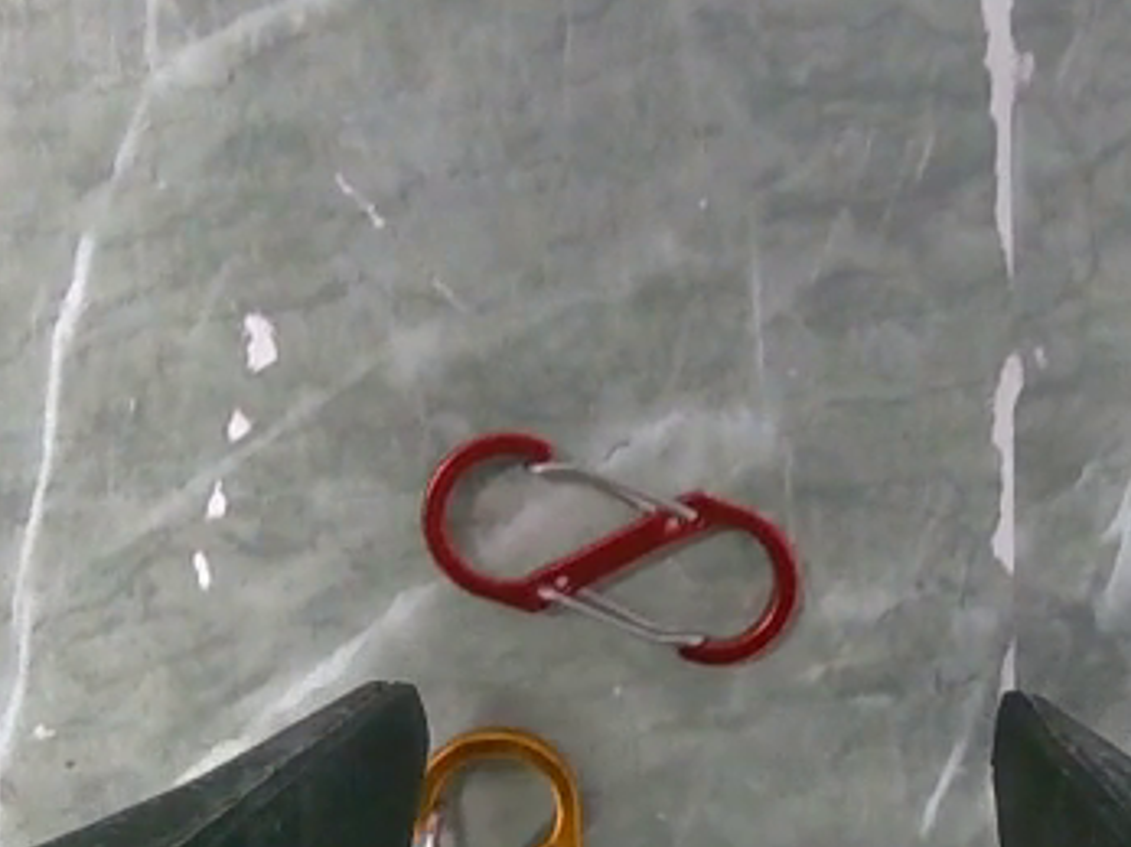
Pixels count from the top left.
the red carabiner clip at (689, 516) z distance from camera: 7 in
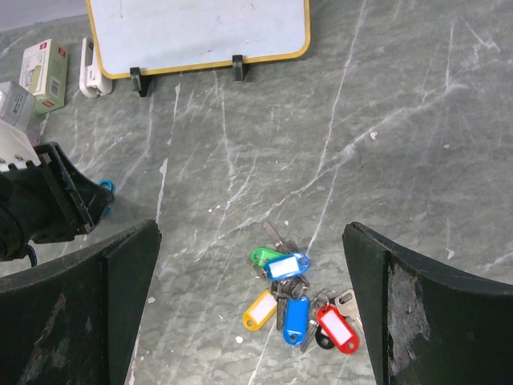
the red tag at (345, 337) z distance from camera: 12 in
